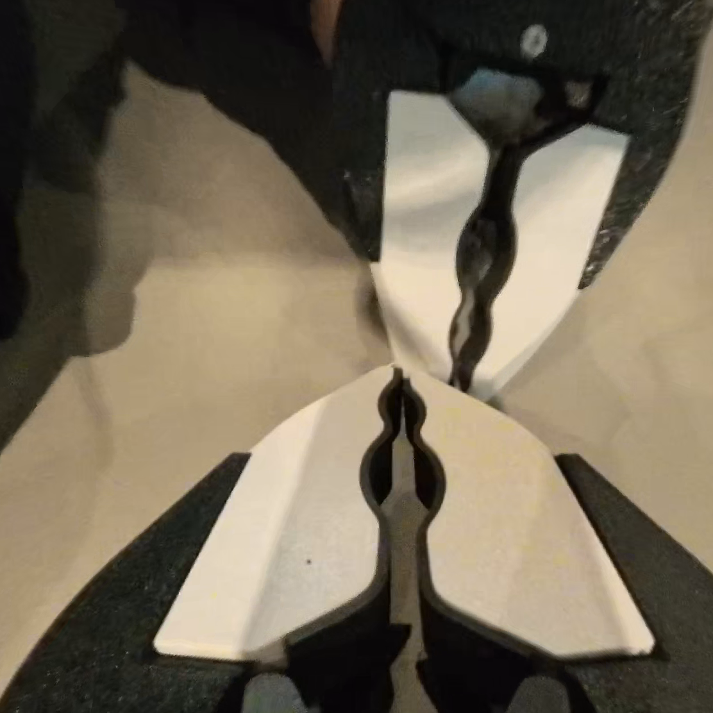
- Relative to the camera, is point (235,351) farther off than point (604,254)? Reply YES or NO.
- YES
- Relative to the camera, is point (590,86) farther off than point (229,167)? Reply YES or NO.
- NO
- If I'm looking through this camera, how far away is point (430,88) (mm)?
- Roughly 131 mm
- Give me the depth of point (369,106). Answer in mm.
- Roughly 133 mm
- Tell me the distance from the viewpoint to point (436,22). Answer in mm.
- Roughly 124 mm
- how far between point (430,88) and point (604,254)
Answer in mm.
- Roughly 64 mm
